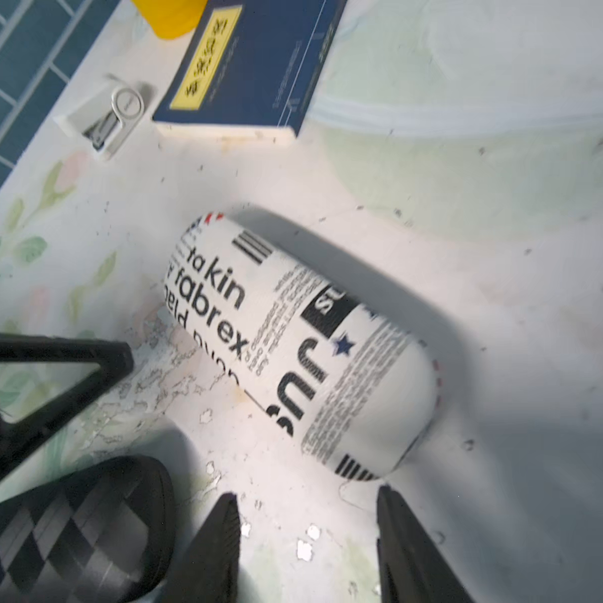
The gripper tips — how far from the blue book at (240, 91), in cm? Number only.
25.2
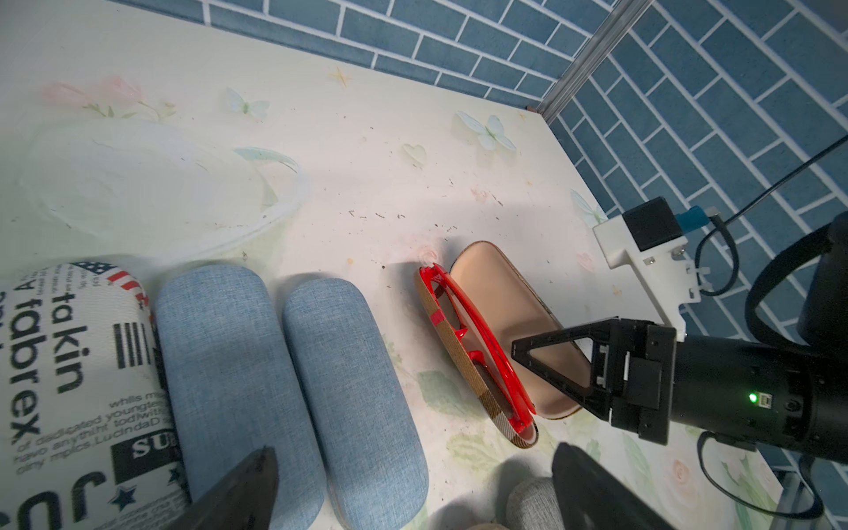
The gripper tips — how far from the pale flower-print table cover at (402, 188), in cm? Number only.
29.2
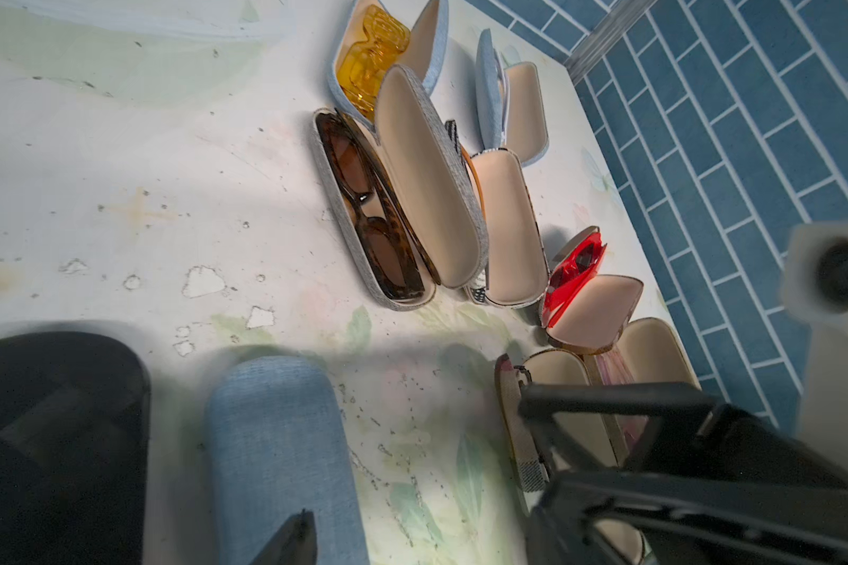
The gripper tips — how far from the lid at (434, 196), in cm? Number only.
20.4
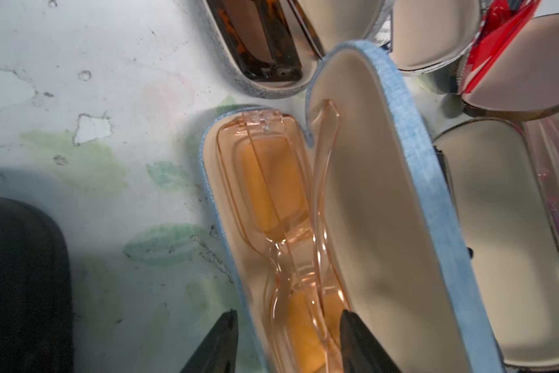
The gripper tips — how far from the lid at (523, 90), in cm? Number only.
22.6
